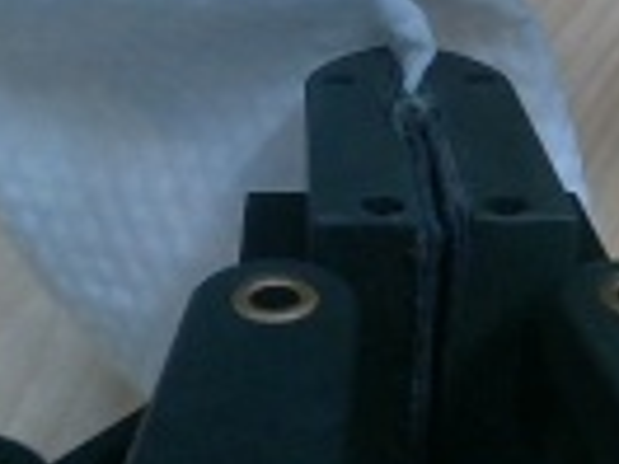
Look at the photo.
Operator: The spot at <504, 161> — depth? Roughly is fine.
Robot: ~87 mm
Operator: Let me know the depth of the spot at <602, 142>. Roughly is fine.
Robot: ~220 mm
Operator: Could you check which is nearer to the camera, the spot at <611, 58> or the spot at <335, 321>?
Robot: the spot at <335, 321>
